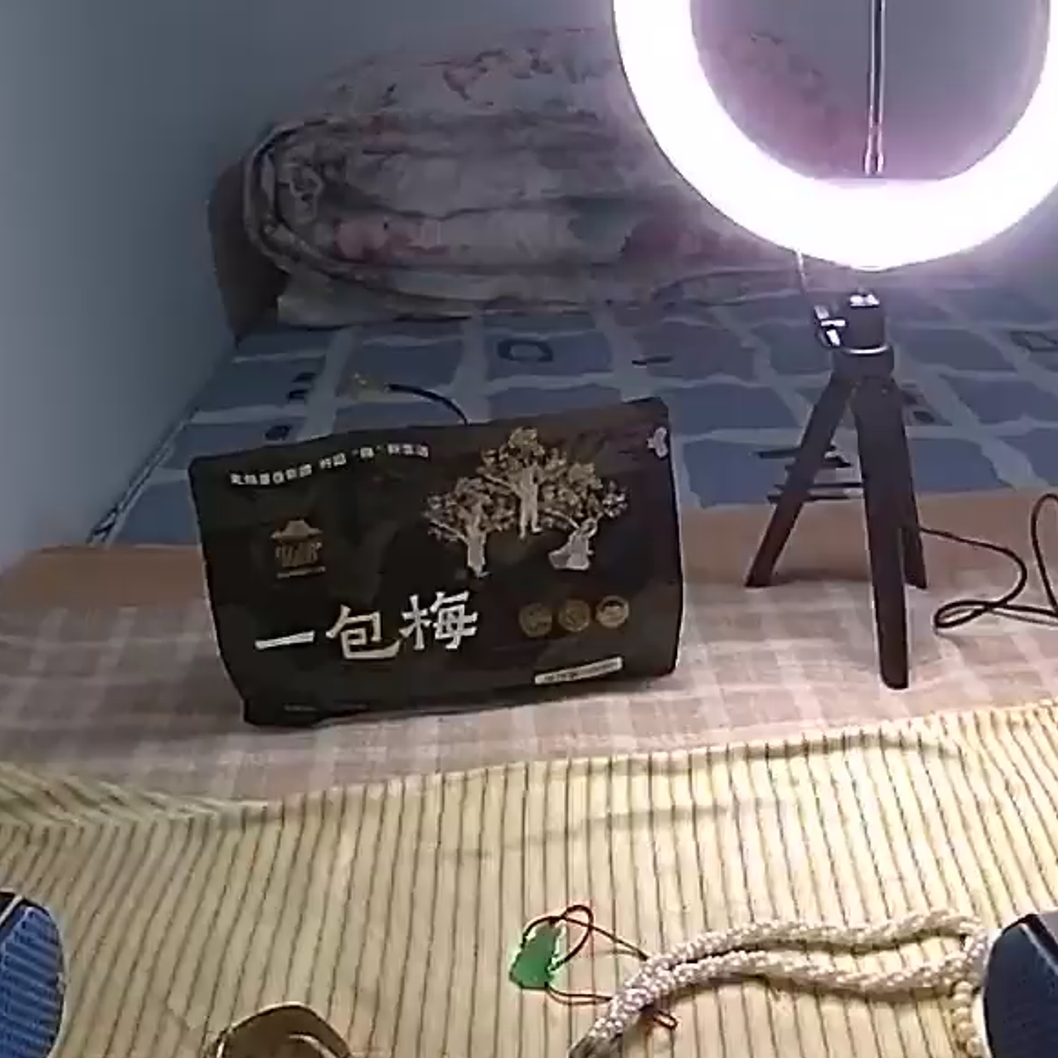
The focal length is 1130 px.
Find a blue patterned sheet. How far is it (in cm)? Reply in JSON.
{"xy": [1018, 399], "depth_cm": 99.3}
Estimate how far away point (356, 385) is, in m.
1.105
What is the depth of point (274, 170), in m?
1.193
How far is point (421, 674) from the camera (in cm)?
56.9
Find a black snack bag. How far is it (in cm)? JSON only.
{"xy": [441, 565], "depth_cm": 55.5}
